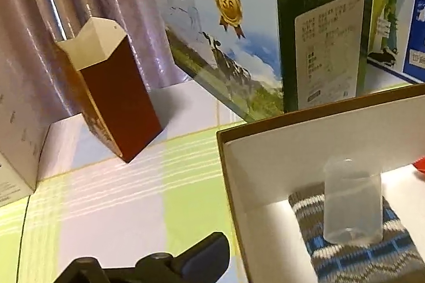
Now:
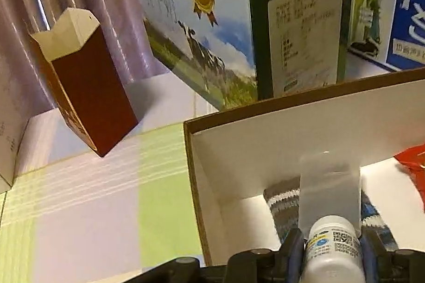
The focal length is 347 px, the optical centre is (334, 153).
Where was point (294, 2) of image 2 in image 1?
[319, 17]
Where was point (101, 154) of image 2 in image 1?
[126, 160]
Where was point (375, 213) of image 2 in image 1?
[395, 218]
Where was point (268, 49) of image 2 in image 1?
[294, 62]
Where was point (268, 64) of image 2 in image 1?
[293, 76]
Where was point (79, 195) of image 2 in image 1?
[105, 200]
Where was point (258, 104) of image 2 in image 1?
[286, 115]
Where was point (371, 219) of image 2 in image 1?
[392, 223]
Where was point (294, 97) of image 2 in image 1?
[321, 109]
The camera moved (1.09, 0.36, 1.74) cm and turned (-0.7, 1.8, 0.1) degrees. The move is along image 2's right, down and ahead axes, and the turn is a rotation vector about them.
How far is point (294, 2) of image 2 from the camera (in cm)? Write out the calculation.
Match in image 1: (319, 17)
Lens distortion: too large to triangulate
Estimated depth: about 26.9 cm
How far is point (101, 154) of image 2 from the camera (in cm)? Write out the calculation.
Match in image 1: (126, 160)
Lens distortion: too large to triangulate
Estimated depth: about 34.2 cm
